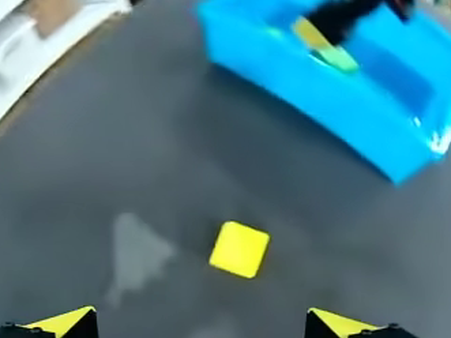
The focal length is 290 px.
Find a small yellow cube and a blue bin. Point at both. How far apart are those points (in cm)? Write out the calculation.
Small yellow cube: pixel (239, 250), depth ≈ 18.6 cm
Blue bin: pixel (394, 109), depth ≈ 15.3 cm
Difference across the image ≈ 14.1 cm
Depth difference = 18.6 - 15.3 = 3.3 cm
Total distance = √(difference across the image² + depth difference²) = √(14.1² + 3.3²) = 14.5 cm
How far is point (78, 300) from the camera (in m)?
0.223
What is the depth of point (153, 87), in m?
0.273
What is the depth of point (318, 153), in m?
0.230
